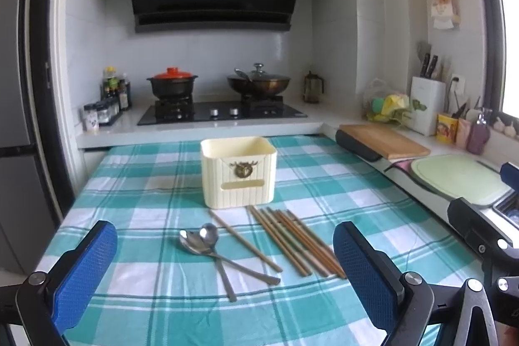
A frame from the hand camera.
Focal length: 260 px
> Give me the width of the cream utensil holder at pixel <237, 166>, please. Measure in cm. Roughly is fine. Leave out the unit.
16
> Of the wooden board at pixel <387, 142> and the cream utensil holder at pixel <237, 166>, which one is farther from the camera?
wooden board
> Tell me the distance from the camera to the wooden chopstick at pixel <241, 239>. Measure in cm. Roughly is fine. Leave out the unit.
46
